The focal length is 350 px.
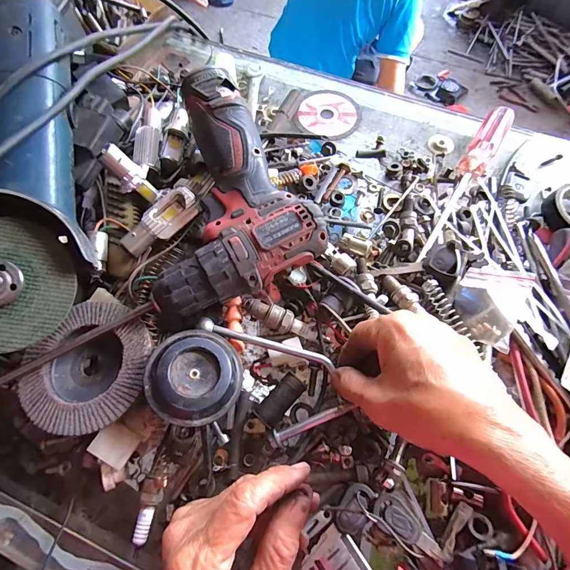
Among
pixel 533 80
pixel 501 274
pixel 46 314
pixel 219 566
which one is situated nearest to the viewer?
pixel 219 566

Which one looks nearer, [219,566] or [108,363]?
[219,566]

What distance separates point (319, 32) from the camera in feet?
3.941

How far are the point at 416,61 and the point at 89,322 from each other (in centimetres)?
230.4

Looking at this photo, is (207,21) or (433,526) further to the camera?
(207,21)

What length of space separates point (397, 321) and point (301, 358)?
0.098 metres

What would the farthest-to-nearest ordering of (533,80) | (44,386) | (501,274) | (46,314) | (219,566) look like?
1. (533,80)
2. (501,274)
3. (44,386)
4. (46,314)
5. (219,566)

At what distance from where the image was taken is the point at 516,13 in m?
2.038

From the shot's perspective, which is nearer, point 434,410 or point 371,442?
point 434,410

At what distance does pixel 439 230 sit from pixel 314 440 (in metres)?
0.218

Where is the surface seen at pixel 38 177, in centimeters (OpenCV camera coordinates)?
(-19.0, -8.2, 26.1)

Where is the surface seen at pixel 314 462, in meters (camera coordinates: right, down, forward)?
(0.022, 0.135, 0.273)

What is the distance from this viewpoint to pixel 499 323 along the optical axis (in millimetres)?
272

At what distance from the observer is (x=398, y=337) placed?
211 mm

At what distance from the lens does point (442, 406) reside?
186 millimetres

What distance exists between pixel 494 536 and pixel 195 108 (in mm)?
397

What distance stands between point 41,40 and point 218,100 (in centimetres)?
14.9

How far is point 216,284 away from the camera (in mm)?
259

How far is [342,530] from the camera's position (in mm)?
249

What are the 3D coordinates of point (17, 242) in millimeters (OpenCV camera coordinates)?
(-179, -29, 229)

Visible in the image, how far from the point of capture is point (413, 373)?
0.201m

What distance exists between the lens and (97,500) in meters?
0.265
